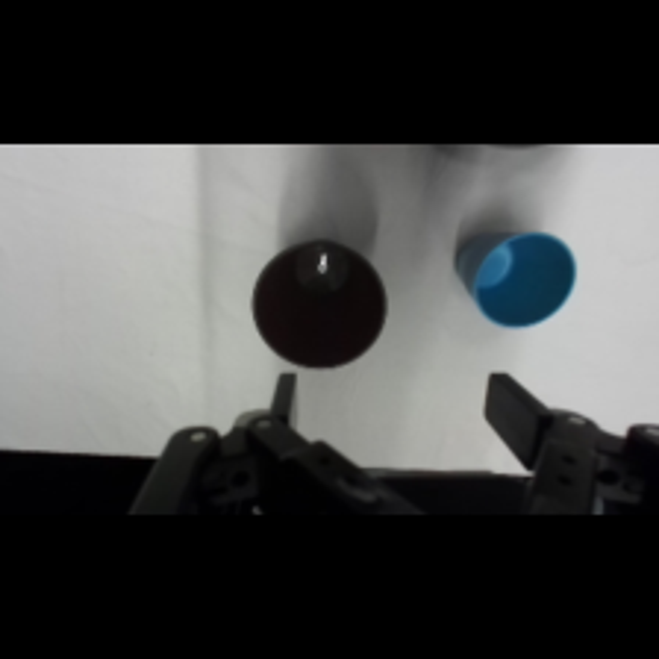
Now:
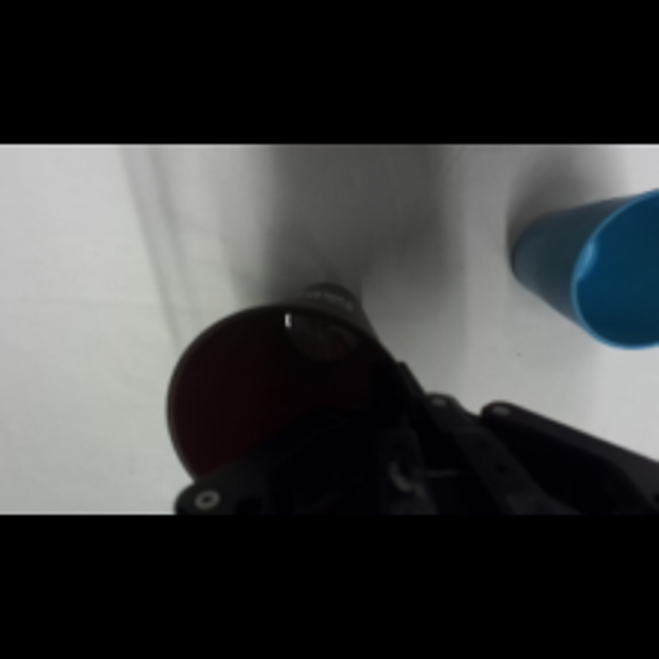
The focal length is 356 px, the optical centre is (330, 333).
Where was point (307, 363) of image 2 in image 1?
[300, 298]
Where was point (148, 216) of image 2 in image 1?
[210, 166]
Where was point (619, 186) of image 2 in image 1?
[535, 227]
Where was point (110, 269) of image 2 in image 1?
[172, 197]
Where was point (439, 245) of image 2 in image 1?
[410, 238]
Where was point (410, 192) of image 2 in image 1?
[398, 196]
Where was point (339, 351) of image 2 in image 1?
[324, 296]
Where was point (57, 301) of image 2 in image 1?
[126, 211]
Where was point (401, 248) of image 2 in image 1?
[383, 233]
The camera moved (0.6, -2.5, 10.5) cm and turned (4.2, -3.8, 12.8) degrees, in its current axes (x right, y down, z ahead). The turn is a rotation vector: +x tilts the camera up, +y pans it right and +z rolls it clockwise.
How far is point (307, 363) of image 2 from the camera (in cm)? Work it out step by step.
Same point in image 1: (300, 298)
Lens distortion: small
With the camera's turn undone = (300, 298) rotated by (-4.2, 3.8, -12.8) degrees = (320, 329)
Parallax in y = 329 - 363 = -34 px
Pixels from centre = 329 - 333 = -4 px
Depth = (focal length * move down - pixels from centre * move ahead) / parallax = (356 * (-2.5) - (-4) * 10.5) / (-34) = (-890 - (-42)) / (-34) = -848 / (-34) = 24.9 cm
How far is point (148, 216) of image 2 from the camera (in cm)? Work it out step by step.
Same point in image 1: (210, 166)
Lens distortion: small
With the camera's turn undone = (210, 166) rotated by (-4.2, 3.8, -12.8) degrees = (209, 226)
Parallax in x = 209 - 148 = 61 px
Pixels from centre = 209 - 330 = -121 px
Depth = (focal length * move right - pixels from centre * move ahead) / parallax = (356 * 0.6 - (-121) * 10.5) / 61 = (213.6 - (-1270.5)) / 61 = 1484.1 / 61 = 24.3 cm
